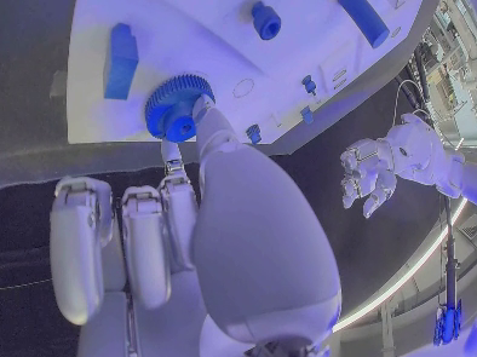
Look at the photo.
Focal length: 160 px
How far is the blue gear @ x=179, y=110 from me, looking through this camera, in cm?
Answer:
Roughly 11.8 cm
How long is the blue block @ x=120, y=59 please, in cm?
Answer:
Roughly 3.2 cm
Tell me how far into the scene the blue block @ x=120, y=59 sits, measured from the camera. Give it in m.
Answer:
Roughly 0.054 m
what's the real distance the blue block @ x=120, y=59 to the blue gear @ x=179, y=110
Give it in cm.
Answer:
Roughly 6.5 cm
